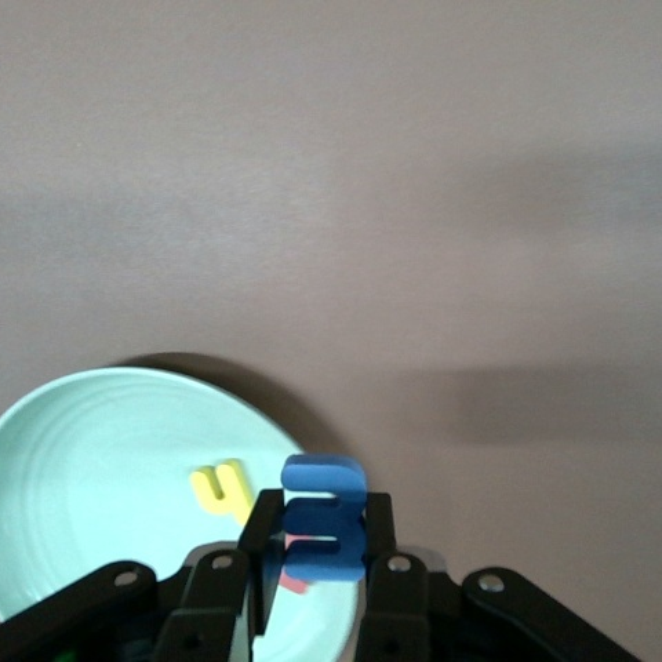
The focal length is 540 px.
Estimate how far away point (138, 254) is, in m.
0.250
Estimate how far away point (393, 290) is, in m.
0.238
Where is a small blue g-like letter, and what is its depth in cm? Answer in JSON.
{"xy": [333, 517], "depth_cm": 15.0}
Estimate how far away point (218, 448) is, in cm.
26.1
